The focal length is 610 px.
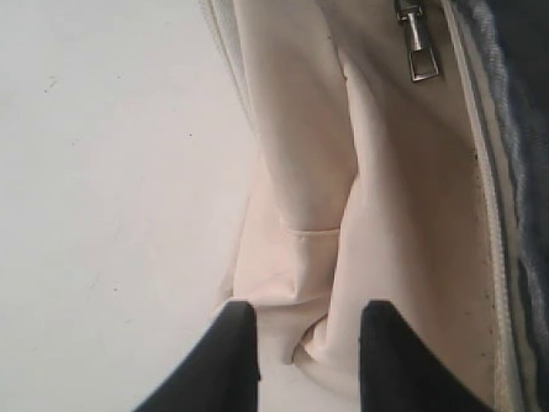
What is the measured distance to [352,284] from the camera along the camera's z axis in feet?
0.649

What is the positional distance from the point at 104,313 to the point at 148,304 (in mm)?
22

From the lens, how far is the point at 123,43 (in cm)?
51.1

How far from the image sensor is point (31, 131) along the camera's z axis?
1.409 feet

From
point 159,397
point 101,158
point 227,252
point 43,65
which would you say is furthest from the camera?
point 43,65

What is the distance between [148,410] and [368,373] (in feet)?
0.135

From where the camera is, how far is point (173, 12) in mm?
543

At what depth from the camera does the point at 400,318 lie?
0.351 feet

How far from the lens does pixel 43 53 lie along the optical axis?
1.695 ft

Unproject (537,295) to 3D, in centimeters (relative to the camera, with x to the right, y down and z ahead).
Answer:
(8.2, 2.8, 18.9)

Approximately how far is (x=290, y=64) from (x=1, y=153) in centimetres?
30.0

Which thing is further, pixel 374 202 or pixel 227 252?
pixel 227 252

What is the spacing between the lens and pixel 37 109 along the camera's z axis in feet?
1.479

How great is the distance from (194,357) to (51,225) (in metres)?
0.284

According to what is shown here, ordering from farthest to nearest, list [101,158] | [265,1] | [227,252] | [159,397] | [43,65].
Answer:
[43,65] → [101,158] → [227,252] → [265,1] → [159,397]

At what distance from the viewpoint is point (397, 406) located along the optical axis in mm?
84

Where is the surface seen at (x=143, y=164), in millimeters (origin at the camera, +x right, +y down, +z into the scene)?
(-82, -26, 383)

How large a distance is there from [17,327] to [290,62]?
204 millimetres

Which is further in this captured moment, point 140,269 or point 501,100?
point 140,269

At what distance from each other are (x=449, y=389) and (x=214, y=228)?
0.254 metres

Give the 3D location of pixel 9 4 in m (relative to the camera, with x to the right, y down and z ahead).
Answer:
(-0.262, -0.200, 0.610)

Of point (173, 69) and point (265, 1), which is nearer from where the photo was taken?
point (265, 1)

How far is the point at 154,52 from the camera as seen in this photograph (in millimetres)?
492
